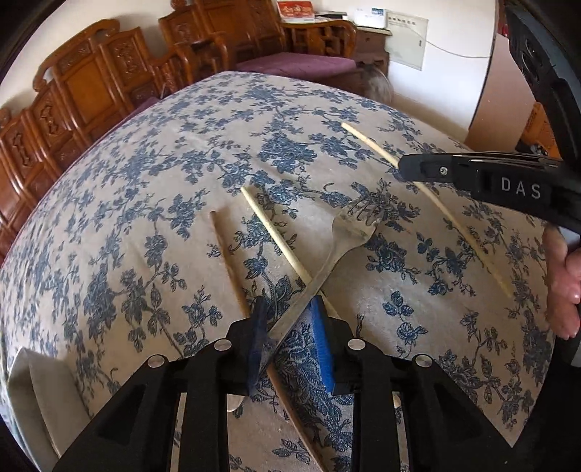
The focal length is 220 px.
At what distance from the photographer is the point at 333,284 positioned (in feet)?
0.448

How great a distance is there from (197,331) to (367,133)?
25.5 centimetres

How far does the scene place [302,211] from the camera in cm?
16.8

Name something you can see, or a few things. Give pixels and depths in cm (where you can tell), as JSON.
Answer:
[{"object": "steel fork", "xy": [349, 232], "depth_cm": 14.8}, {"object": "blue-flowered tablecloth", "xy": [145, 182], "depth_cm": 21.3}, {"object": "white container", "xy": [40, 392]}, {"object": "pale chopstick", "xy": [276, 240], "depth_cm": 15.4}, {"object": "darker chopstick", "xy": [229, 261], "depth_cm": 15.1}]

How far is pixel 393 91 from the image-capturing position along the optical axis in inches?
48.32

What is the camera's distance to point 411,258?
140mm

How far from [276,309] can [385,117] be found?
10.86 inches

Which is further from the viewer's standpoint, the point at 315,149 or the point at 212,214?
the point at 315,149

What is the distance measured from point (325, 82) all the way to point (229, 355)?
98.0cm

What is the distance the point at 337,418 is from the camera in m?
0.094

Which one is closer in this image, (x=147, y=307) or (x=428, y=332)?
(x=428, y=332)

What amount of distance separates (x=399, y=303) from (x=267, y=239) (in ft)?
0.327

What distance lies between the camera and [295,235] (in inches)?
6.20

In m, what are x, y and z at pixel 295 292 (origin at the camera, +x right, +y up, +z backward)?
(0.003, -0.028, -0.136)

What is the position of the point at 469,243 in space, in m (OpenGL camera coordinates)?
(0.147, 0.003, -0.140)

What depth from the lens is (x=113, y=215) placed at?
192 millimetres

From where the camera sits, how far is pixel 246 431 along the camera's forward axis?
0.305ft

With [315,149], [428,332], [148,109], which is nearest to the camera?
[428,332]
